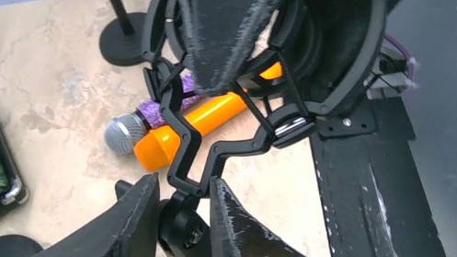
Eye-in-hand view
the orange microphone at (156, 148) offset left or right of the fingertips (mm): left by 50
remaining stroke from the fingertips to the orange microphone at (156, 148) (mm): 216
